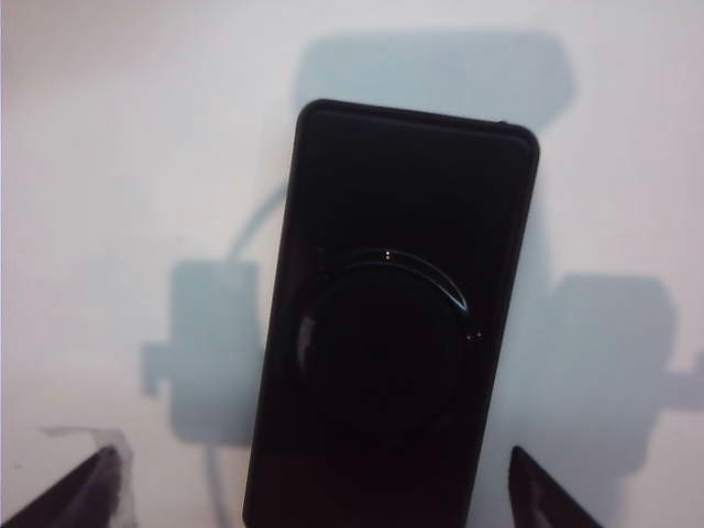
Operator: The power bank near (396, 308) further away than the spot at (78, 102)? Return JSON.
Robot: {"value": false}
